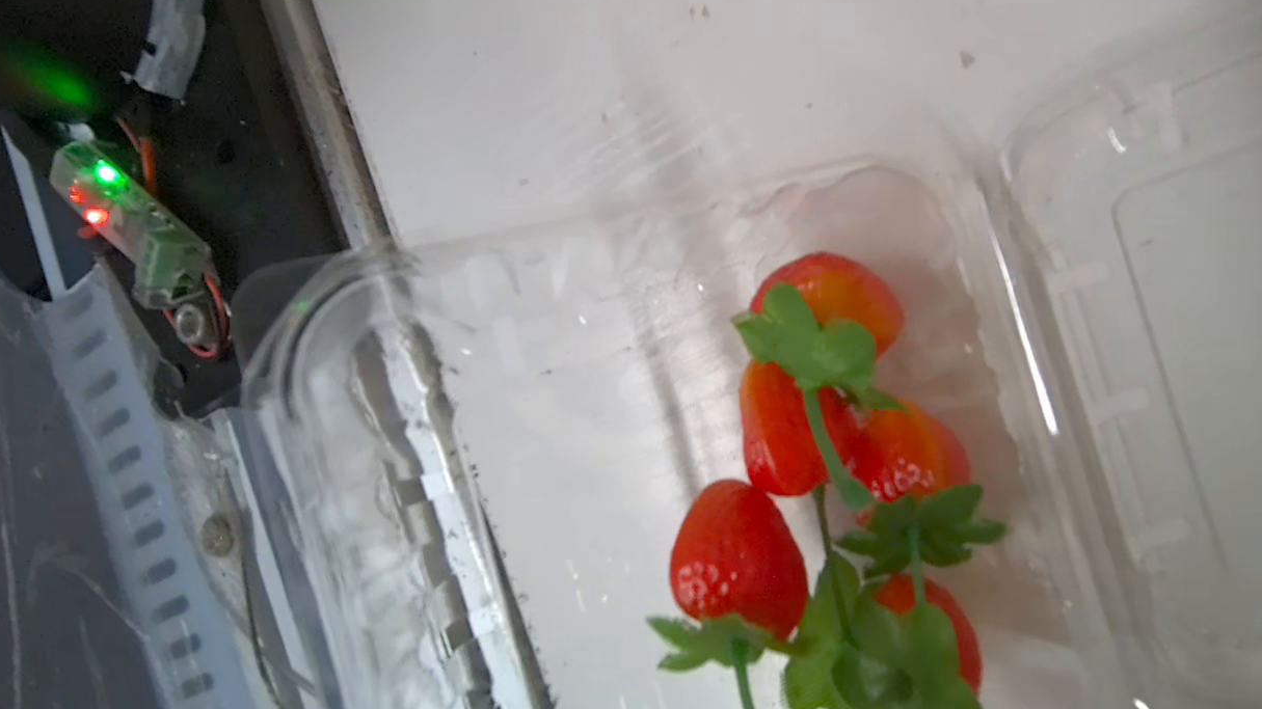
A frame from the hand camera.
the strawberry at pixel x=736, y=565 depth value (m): 0.11
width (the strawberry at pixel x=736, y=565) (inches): 1
